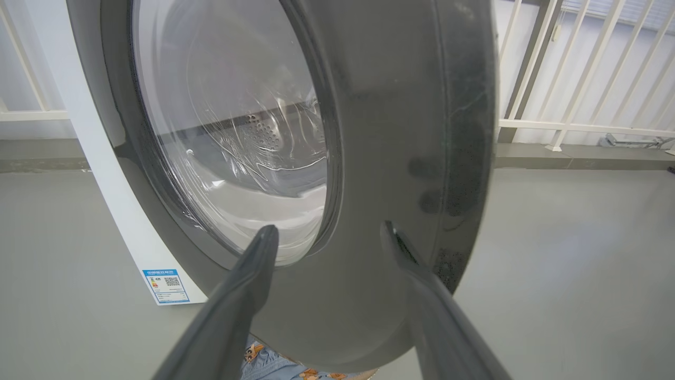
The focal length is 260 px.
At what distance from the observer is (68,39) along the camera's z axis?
0.297 metres

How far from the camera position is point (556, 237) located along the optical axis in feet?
2.861

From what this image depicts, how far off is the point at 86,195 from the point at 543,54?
2113 millimetres

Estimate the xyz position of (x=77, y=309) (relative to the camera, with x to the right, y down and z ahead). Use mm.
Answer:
(-583, 275, 548)

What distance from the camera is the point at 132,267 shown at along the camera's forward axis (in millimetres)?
660

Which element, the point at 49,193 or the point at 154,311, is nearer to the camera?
the point at 154,311

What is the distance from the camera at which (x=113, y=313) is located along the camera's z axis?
0.546m

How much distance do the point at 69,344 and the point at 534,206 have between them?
1473mm

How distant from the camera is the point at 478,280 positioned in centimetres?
69.2

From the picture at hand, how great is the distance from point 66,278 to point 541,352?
1.122 metres

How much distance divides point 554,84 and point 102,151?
1.797 m

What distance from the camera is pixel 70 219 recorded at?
0.815 meters

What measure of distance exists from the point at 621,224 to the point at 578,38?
35.50 inches

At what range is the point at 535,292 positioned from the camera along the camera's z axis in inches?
26.19

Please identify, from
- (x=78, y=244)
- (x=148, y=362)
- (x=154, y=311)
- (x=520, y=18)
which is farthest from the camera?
(x=520, y=18)

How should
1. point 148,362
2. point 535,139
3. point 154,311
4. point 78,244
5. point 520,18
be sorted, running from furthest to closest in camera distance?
point 535,139, point 520,18, point 78,244, point 154,311, point 148,362

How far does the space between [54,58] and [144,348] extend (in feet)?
1.698

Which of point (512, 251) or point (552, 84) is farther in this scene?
point (552, 84)

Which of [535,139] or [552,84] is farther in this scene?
[535,139]

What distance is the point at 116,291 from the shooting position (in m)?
0.596

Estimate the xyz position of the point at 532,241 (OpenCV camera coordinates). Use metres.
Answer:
(0.645, 0.185, 0.847)

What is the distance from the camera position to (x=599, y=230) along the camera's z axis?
0.915m

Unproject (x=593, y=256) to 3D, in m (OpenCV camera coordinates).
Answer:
(0.812, 0.224, 0.791)
